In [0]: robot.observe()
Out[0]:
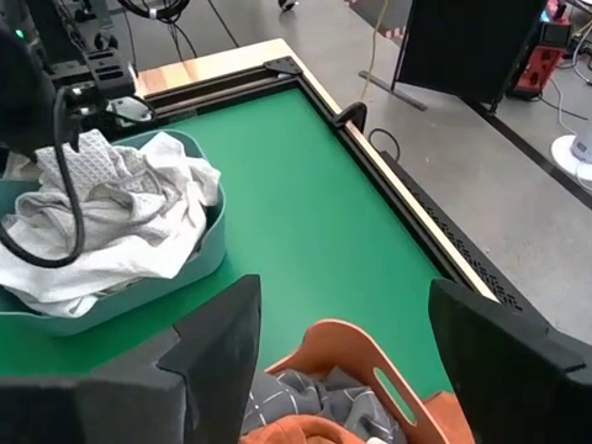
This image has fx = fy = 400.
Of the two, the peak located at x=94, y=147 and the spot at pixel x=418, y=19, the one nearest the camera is the peak located at x=94, y=147.
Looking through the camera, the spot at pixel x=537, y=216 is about 172 cm away.
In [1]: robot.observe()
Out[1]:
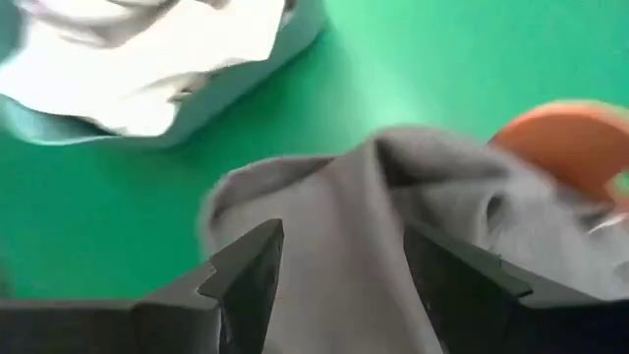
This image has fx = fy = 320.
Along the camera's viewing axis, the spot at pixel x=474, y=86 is 30 cm out.
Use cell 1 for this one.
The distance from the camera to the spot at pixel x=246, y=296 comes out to 7 cm.
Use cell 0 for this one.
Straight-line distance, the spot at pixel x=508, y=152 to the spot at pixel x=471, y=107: 36 cm.
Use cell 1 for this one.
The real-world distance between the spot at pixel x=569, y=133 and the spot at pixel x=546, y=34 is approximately 16 cm.
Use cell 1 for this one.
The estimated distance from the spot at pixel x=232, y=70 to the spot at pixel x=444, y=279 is 24 cm.
